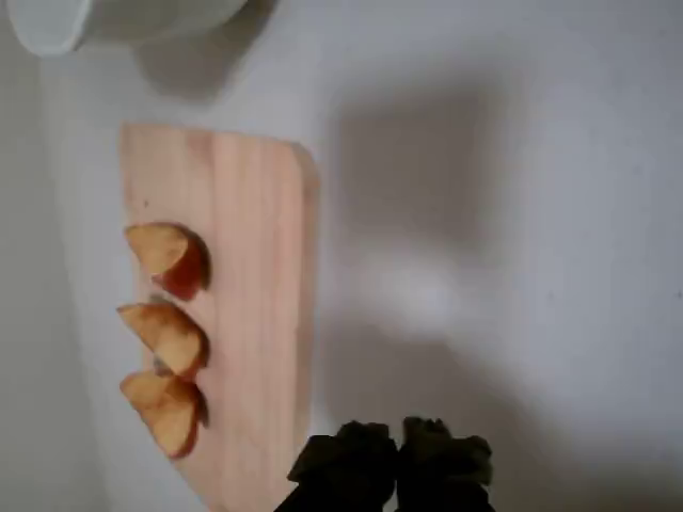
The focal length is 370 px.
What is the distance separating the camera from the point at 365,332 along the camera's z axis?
105mm

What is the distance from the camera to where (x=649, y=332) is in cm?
6.4

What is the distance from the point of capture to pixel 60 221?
264mm

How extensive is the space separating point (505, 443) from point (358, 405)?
0.136 ft

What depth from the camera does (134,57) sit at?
147 mm

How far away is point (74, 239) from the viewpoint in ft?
0.836

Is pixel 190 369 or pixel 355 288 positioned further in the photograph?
pixel 190 369

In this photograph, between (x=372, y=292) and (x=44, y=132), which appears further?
(x=44, y=132)

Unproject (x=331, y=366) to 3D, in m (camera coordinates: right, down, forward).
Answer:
(0.006, 0.027, 0.118)

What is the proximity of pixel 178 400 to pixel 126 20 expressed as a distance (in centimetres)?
13.7

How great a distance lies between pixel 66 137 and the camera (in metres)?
0.217

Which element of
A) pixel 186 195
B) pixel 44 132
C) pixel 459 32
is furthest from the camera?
pixel 44 132

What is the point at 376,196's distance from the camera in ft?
0.303

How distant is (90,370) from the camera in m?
0.314

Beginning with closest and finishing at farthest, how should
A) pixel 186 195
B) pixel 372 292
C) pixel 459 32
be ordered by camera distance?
pixel 459 32 < pixel 372 292 < pixel 186 195

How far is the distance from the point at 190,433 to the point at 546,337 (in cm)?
14.0

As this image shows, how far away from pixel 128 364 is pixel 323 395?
0.180 m

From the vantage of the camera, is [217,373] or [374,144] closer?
[374,144]

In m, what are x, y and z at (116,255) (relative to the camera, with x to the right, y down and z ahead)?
(-0.111, -0.014, 0.212)

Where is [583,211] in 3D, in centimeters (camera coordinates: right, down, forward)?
(4.8, -1.2, 6.6)

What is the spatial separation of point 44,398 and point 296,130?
340mm

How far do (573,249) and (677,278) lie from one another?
1.6 cm

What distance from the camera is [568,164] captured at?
6.6 centimetres
